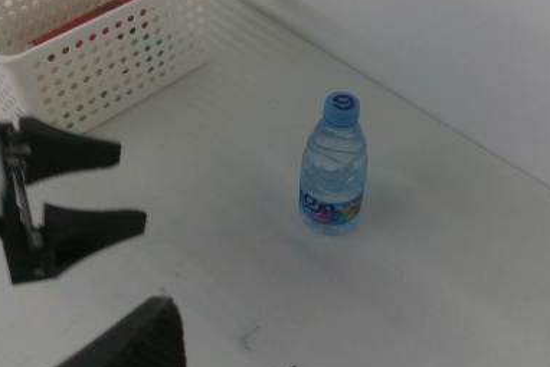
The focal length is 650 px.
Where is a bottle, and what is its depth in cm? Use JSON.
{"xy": [334, 166], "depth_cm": 58.8}
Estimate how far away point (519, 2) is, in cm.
64.2
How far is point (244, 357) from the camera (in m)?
0.588
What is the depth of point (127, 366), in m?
0.093
